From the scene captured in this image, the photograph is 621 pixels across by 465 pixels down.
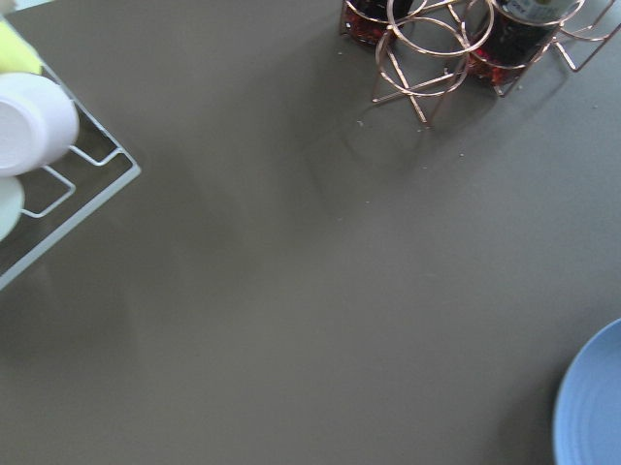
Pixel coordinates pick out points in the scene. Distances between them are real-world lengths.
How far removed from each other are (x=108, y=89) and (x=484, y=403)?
471 millimetres

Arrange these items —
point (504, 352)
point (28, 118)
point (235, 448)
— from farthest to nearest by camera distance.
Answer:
point (504, 352), point (235, 448), point (28, 118)

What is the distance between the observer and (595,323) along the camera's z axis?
0.413 metres

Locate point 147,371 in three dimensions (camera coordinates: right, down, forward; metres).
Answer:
(-0.143, 0.119, 0.393)

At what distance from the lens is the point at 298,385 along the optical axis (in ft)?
1.286

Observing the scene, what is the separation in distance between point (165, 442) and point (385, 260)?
24.8cm

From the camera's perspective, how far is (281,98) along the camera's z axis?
0.465 meters

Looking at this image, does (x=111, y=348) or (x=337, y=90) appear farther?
(x=337, y=90)

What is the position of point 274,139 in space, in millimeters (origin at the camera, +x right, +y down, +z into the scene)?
(-37, -96, 452)

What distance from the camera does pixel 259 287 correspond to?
0.414m

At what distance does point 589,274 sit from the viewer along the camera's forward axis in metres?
0.423

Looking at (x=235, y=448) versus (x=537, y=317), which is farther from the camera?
(x=537, y=317)

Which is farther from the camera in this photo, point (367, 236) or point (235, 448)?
point (367, 236)

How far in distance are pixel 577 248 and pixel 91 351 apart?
45.7 centimetres

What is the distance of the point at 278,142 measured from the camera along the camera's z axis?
452 millimetres

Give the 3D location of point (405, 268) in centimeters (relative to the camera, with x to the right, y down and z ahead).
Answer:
(8.8, 3.1, 42.1)

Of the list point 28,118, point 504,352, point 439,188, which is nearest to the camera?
point 28,118

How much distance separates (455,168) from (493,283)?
0.388 ft

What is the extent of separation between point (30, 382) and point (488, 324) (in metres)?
0.406

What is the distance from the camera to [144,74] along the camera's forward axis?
46.8 cm

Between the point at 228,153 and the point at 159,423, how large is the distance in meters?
0.254

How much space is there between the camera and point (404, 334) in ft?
1.329

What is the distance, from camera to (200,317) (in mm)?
406
